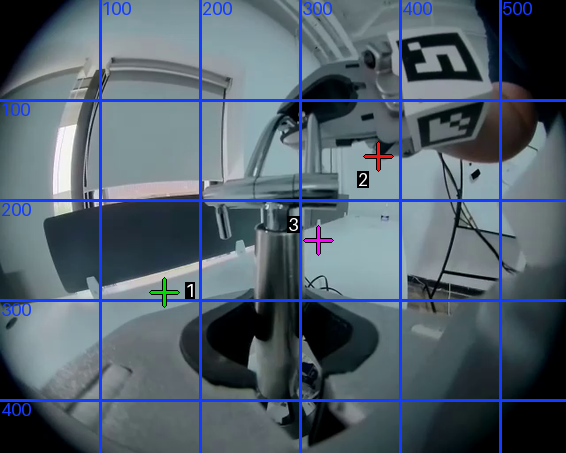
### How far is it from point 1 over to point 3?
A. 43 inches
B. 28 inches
B. 28 inches

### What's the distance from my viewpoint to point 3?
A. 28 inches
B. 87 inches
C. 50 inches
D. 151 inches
A. 28 inches

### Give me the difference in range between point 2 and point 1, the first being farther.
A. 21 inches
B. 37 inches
B. 37 inches

